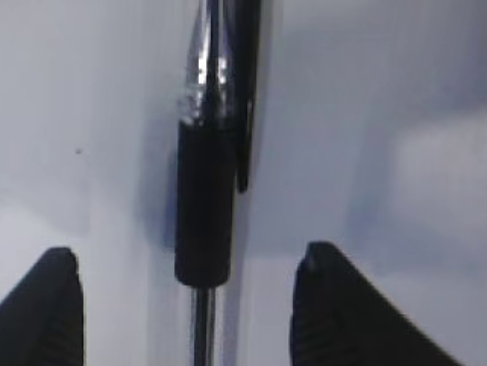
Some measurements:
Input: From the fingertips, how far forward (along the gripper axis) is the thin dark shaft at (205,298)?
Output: about 1.2 cm
